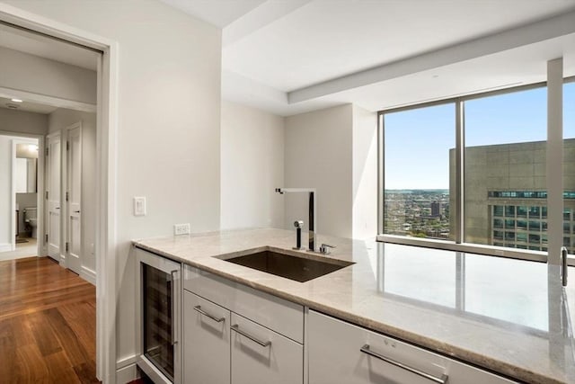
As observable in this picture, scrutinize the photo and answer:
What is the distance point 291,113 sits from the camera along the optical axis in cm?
518

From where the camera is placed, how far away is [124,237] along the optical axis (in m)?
1.93

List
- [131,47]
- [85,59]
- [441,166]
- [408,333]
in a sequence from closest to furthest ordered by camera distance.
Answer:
[408,333]
[131,47]
[85,59]
[441,166]

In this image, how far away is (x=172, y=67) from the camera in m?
2.15

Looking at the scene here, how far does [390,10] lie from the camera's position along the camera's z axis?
8.30ft

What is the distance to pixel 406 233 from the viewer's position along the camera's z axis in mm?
4793

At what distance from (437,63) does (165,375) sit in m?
3.65

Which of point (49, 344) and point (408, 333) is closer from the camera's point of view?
point (408, 333)

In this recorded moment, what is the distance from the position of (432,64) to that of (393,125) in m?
1.64

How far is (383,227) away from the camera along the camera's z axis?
16.6 feet

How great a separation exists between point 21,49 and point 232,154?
254 centimetres

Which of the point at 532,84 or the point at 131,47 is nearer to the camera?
the point at 131,47

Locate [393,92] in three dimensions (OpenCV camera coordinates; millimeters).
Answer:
(1384, -1308, 4008)

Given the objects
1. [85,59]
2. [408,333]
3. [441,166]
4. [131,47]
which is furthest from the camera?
[441,166]

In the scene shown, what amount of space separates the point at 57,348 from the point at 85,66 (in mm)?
2857

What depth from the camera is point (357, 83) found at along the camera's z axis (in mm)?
3891

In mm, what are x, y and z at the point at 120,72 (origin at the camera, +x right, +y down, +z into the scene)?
(-1046, -750, 1919)

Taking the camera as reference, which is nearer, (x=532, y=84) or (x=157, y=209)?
(x=157, y=209)

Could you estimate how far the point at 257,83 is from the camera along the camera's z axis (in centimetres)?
424

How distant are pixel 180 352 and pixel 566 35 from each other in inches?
146

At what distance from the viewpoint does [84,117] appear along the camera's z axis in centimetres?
412

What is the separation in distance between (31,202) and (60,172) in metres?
3.68

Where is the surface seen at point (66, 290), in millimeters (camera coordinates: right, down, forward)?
(-2613, 1166, 3605)
